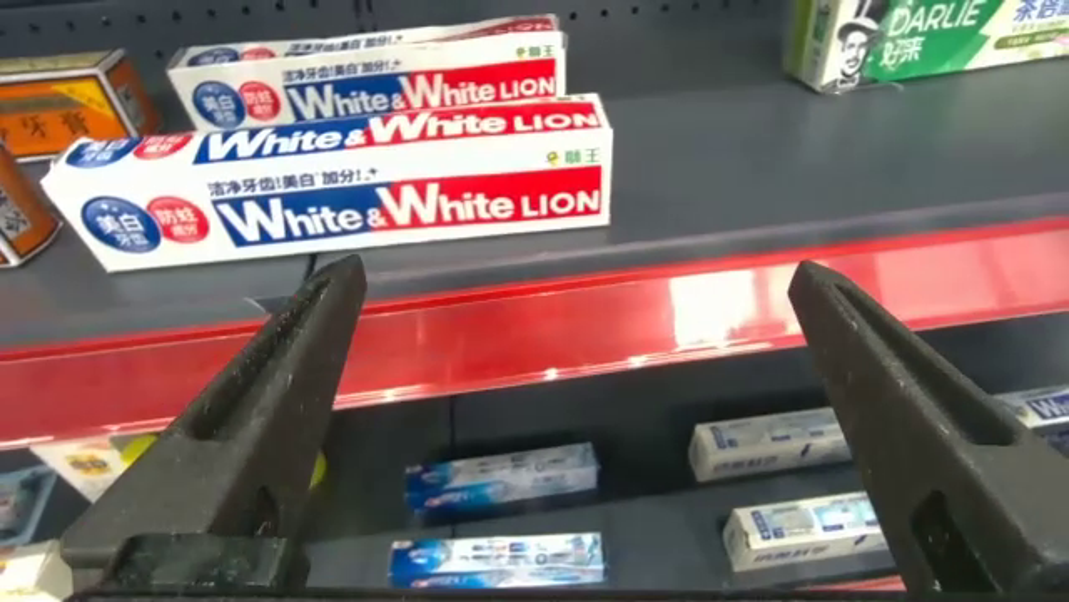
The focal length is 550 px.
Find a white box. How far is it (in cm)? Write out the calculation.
Position in the image: (819, 527)
Edge pixels: (799, 501), (807, 560)
Span in the image = sqrt((807 - 799)^2 + (560 - 501)^2) = 60 px
Physical span ≈ 5.3 cm
Distance from the camera = focal length * physical span / span in the image = 550 * 5.3 / 60 = 48.6 cm
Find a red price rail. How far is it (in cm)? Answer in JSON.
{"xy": [480, 340], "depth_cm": 19.7}
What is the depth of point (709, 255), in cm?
21.0
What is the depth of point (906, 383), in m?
0.090
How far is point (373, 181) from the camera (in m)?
0.196
